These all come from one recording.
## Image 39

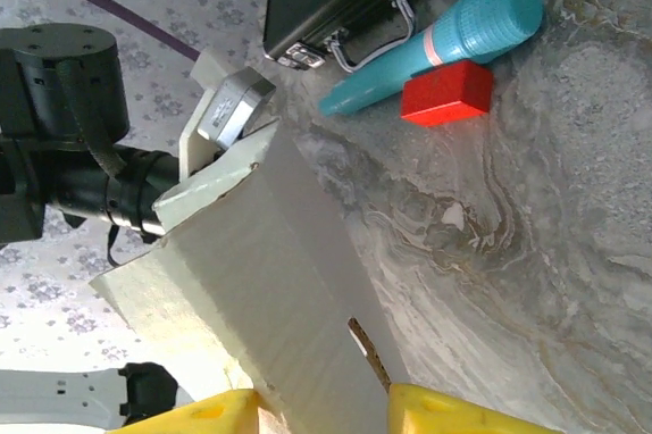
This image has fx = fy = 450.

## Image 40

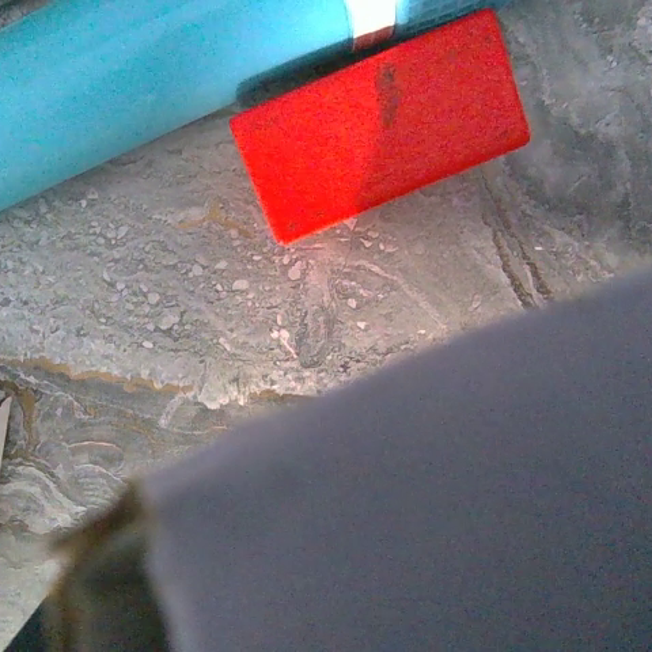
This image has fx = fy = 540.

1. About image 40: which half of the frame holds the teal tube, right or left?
left
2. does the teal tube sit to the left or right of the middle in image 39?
right
